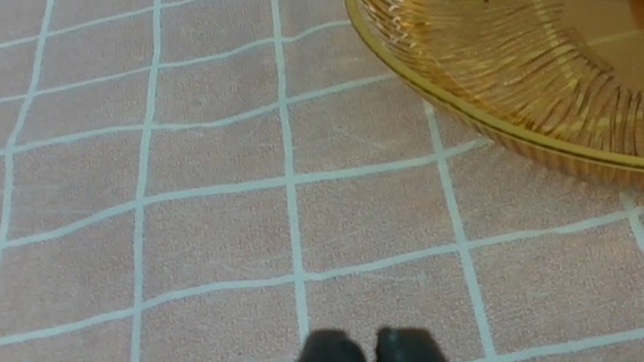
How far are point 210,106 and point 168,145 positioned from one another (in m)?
0.023

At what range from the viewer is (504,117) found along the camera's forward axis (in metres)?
0.317

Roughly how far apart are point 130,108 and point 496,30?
0.434 feet

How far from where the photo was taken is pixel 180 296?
0.973 ft

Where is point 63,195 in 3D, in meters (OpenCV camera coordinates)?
(-0.085, 0.005, 0.340)

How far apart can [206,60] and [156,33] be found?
31 mm

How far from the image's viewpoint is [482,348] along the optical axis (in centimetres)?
26.5

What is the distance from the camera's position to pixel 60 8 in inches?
16.80

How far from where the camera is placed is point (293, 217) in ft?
1.019

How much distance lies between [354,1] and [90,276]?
0.117m

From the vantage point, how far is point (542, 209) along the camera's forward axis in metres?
0.294

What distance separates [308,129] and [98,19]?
12.4 centimetres

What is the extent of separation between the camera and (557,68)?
33.4 cm

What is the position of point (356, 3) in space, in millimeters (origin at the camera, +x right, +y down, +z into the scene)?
(11, -56, 320)

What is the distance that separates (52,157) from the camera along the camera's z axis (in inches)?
13.93

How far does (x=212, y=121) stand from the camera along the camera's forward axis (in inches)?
13.90

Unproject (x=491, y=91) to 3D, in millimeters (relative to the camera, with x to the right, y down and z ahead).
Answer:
(55, -29, 329)

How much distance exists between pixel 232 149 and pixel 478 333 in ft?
0.366
